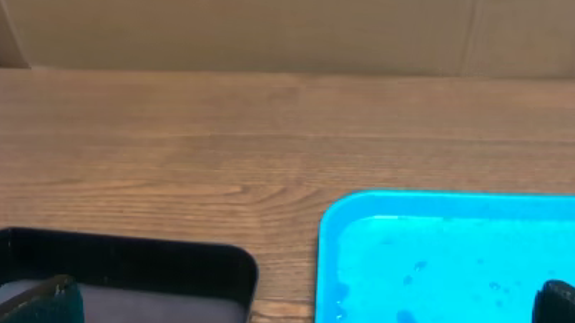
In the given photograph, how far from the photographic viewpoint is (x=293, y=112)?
530 mm

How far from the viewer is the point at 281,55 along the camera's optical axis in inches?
24.28

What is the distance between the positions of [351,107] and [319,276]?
0.895ft

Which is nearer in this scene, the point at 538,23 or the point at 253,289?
the point at 253,289

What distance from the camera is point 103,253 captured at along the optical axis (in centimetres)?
30.1

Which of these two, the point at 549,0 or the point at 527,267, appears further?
the point at 549,0

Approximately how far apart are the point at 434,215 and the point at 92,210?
0.277 metres

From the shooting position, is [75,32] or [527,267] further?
[75,32]

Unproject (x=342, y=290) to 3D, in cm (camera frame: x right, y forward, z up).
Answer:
(3.6, 30.7, -8.4)

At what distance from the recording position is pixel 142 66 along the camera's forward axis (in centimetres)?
66.3

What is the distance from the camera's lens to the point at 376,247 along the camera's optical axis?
340mm

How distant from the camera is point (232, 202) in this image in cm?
39.4

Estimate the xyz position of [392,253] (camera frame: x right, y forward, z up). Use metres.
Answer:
(0.075, 0.334, -0.066)

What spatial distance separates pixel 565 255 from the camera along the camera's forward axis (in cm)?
32.6

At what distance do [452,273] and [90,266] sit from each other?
0.240 metres

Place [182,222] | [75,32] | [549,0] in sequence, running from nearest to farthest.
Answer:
1. [182,222]
2. [549,0]
3. [75,32]

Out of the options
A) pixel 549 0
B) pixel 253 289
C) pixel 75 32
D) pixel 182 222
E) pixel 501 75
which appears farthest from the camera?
pixel 75 32

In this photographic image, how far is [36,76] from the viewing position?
25.22 inches

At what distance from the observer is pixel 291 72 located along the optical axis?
629 millimetres

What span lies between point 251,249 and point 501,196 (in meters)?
0.201

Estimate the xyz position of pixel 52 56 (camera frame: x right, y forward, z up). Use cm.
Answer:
(-34.2, 68.0, 15.3)

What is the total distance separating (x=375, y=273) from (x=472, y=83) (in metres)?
0.362

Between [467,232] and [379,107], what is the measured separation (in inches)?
8.54
